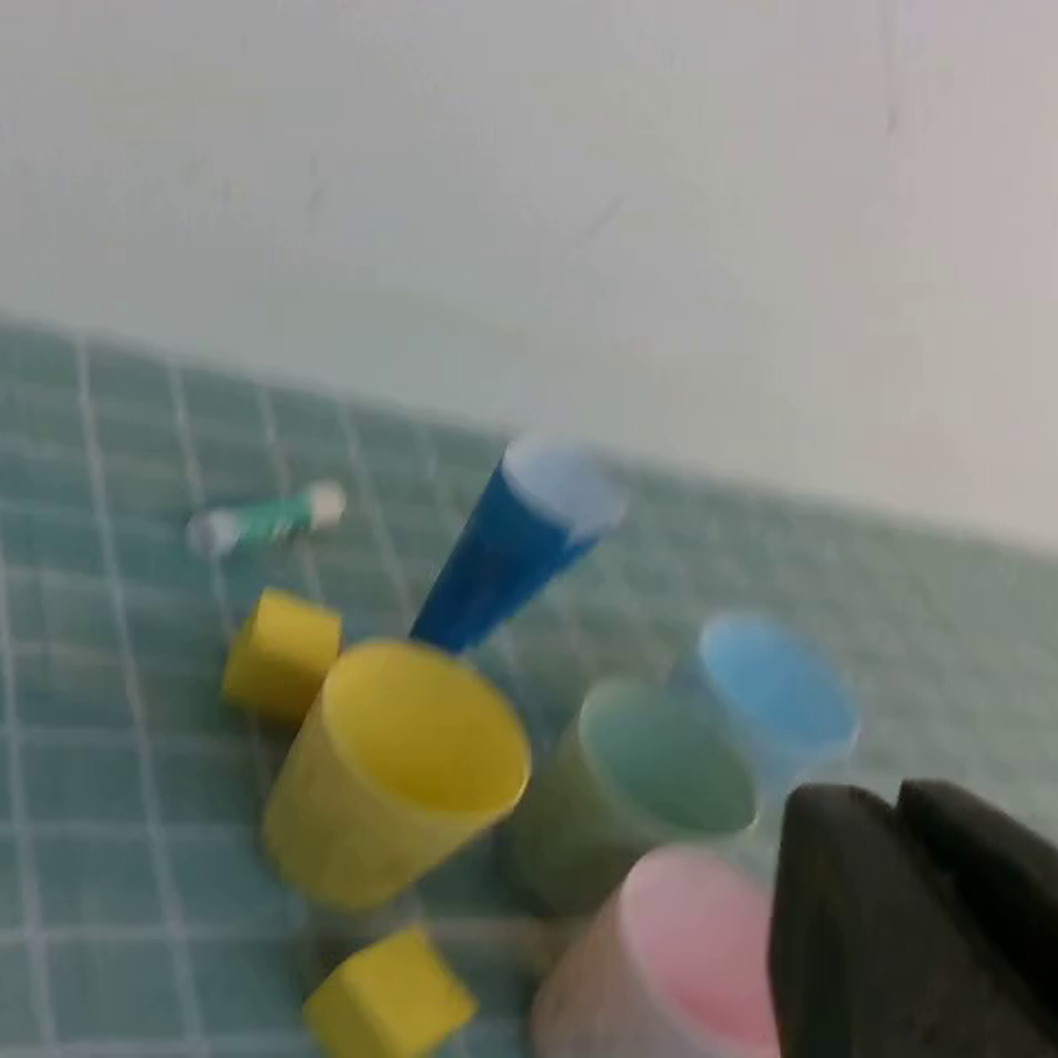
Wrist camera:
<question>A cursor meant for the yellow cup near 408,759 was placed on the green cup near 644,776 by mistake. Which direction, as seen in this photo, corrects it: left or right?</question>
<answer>Left</answer>
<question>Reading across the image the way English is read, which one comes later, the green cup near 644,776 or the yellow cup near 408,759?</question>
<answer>The green cup</answer>
